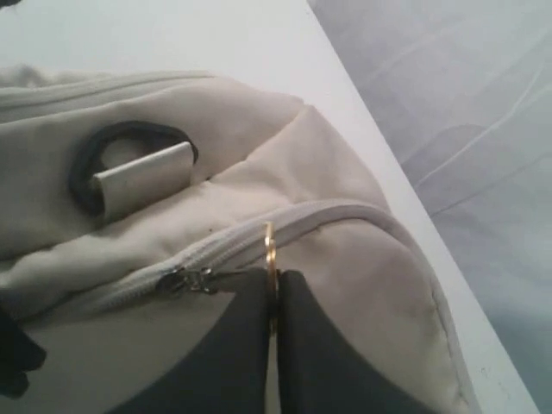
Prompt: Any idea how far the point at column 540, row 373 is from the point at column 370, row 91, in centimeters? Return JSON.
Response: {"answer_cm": 42.1}

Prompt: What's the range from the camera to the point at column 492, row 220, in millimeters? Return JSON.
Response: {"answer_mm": 516}

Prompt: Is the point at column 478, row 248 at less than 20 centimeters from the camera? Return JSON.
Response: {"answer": false}

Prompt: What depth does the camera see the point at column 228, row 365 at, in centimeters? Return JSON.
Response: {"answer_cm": 7.1}

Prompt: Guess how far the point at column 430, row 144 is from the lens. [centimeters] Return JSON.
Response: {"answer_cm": 56.9}

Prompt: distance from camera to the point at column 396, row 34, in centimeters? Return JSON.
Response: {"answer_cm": 58.2}

